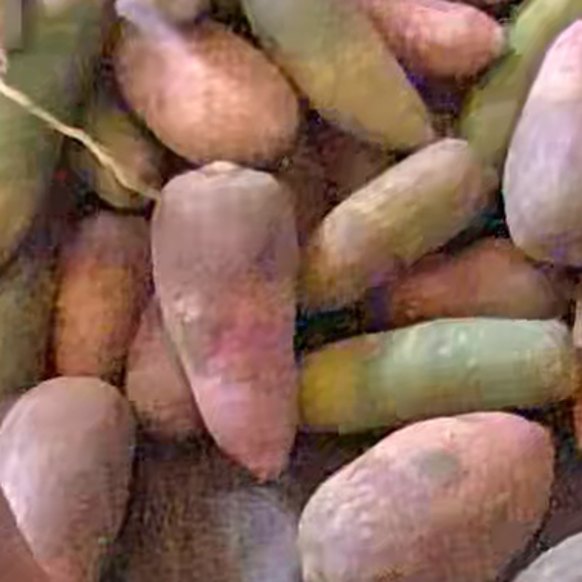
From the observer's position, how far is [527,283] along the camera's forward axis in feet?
2.20

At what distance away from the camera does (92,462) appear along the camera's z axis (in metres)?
0.68

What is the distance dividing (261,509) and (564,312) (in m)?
0.21

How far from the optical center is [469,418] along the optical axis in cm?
63.7

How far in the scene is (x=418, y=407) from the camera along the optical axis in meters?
0.65

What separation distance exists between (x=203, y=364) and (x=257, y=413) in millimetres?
41

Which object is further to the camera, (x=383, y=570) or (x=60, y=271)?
(x=60, y=271)

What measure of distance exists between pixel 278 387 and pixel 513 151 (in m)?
0.19

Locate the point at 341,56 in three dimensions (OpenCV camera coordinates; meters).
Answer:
(0.031, -0.138, 0.678)

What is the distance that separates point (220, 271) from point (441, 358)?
0.443ft

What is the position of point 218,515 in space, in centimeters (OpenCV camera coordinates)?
(-4.3, 13.3, 67.2)

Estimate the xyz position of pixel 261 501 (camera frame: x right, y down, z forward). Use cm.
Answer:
(-1.7, 12.5, 67.1)

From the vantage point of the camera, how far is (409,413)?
656 mm

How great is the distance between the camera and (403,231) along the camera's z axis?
2.149 feet

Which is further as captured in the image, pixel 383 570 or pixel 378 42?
pixel 378 42

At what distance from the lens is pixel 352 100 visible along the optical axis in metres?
0.68

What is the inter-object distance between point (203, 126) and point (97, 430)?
19.1 centimetres

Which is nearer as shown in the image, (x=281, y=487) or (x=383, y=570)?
(x=383, y=570)

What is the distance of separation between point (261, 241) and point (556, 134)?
0.18 meters

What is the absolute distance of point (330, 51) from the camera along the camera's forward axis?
68.1cm

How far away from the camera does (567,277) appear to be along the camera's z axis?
0.66 m
